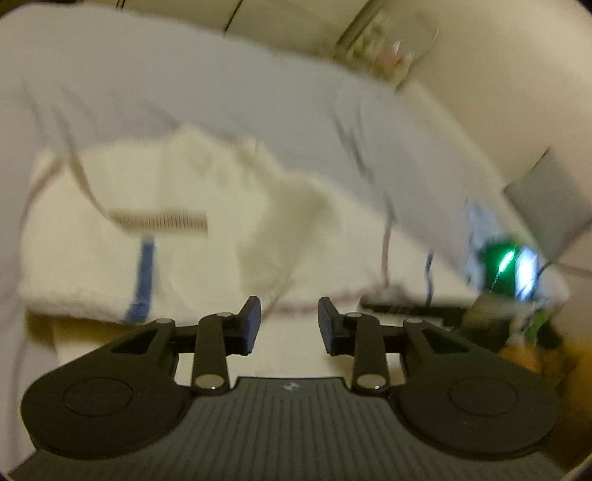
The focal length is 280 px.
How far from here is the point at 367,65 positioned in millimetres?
1737

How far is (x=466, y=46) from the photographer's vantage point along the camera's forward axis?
117.9cm

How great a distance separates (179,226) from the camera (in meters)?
0.31

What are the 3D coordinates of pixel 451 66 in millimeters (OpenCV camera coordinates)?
(1006, -1084, 1291)

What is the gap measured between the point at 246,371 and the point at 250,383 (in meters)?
0.21

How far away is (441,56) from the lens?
1.33 metres

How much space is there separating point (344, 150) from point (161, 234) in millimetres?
440

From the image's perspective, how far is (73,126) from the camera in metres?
0.27

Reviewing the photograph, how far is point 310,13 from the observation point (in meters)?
1.56

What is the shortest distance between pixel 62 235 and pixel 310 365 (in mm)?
302

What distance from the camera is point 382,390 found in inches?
2.26

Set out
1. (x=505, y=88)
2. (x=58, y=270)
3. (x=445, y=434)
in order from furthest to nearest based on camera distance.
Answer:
(x=505, y=88), (x=58, y=270), (x=445, y=434)

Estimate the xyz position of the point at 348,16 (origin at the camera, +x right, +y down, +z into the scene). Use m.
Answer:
(0.435, -1.759, 1.643)

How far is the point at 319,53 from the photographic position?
70.16 inches

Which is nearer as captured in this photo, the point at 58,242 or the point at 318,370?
the point at 58,242

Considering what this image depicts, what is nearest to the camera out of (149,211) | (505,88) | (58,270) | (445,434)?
(445,434)

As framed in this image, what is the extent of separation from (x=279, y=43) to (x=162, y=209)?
2.00 m

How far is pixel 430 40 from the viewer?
1350 mm

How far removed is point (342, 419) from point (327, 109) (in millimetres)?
731

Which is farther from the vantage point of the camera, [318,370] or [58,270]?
[318,370]

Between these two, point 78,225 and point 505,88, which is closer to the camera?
point 78,225

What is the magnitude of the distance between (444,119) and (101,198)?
163.0cm

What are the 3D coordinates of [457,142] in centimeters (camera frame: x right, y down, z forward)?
(88.9, -51.5, 124.5)
